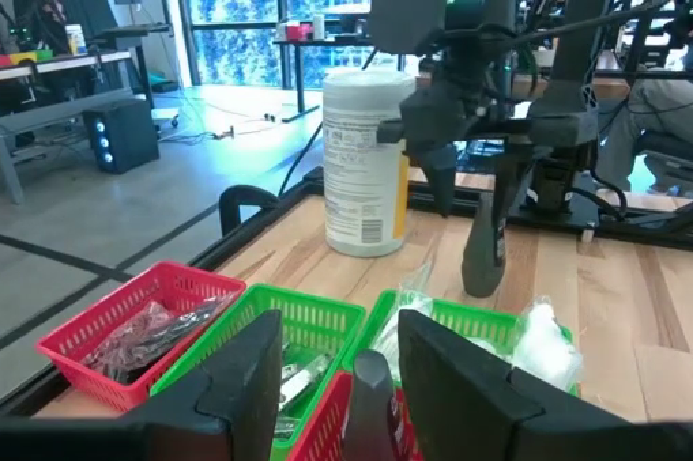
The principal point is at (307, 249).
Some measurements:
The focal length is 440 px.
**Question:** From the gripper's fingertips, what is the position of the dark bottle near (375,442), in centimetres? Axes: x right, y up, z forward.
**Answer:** [2.8, -9.0, 13.6]

